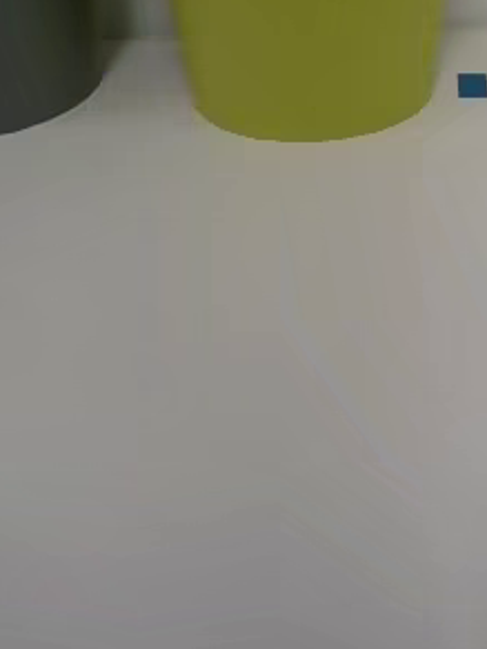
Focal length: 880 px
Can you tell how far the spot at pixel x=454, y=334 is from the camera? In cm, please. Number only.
35.8
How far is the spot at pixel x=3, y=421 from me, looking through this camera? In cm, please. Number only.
34.0
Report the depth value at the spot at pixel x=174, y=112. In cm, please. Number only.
55.2
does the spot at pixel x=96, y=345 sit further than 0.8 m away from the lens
No
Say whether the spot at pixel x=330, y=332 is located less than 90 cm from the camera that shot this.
Yes
